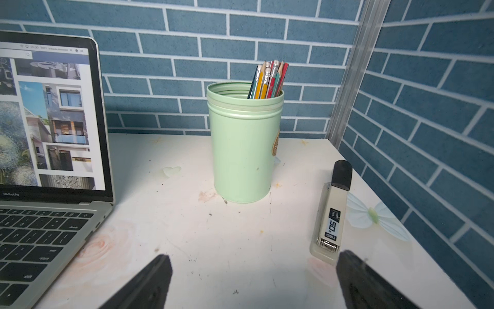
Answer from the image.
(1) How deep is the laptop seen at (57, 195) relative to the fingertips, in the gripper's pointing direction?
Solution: 147 mm
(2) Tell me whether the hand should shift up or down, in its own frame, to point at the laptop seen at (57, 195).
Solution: down
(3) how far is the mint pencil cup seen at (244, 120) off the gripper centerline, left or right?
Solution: left: 8 mm
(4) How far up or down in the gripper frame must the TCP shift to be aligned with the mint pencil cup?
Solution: up: 31 mm
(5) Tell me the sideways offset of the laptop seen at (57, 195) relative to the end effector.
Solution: left: 292 mm
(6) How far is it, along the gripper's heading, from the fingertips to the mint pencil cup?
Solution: 155 mm
